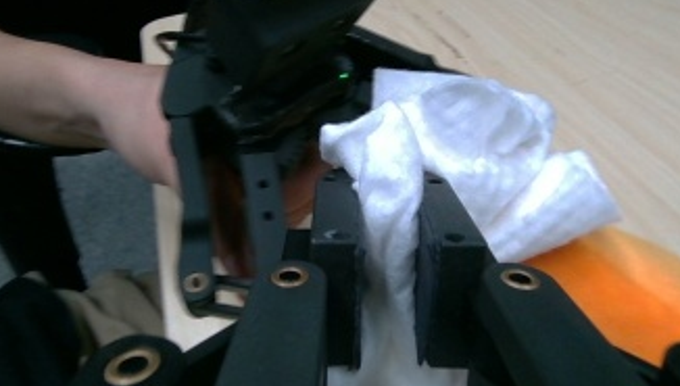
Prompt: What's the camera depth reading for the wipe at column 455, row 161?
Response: 10.4 cm

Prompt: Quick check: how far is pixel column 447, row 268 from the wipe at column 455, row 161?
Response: 3.8 cm

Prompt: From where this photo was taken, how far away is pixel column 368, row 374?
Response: 9.0 cm

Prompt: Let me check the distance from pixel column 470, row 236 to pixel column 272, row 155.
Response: 7.9 cm

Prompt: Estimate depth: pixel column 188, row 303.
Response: 12.0 cm

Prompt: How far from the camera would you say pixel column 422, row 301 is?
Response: 8.1 cm

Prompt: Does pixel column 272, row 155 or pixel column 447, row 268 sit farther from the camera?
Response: pixel column 272, row 155

